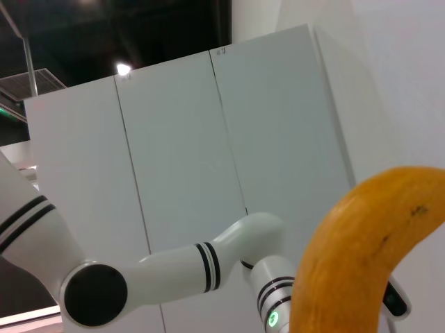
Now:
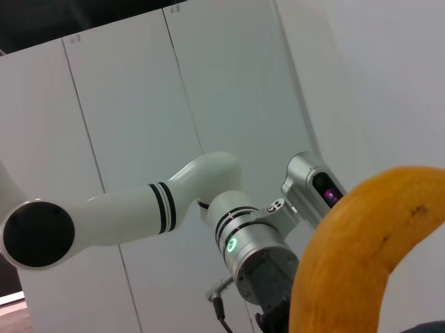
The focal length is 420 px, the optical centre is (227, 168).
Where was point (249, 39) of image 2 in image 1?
[291, 82]
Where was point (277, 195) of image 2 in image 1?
hidden
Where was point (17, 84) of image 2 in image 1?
[71, 118]
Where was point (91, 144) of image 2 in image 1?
[135, 177]
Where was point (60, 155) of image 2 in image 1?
[105, 187]
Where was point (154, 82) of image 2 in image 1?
[197, 121]
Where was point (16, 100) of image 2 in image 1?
[68, 133]
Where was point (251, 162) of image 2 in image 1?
[288, 203]
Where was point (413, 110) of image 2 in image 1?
out of view
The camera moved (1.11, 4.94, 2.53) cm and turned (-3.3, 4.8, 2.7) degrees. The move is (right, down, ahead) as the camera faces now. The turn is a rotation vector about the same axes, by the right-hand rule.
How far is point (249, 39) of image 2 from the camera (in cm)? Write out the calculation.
In image 1: (291, 82)
Lens distortion: small
Corrected for the turn = (291, 82) rotated by (3.3, -4.8, -2.7) degrees = (251, 55)
Shift in y = 55 - 39 = 16 px
Pixels from centre = 55 - 168 = -113 px
Depth = (focal length × move down - pixels from centre × move ahead) / shift = (420 × 4.94 - (-113) × 2.53) / 16 = (2074.8 - (-285.89)) / 16 = 2360.69 / 16 = 147.5 cm
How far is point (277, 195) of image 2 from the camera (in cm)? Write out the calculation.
In image 1: hidden, so can't triangulate
Estimated depth ≈ 144.1 cm
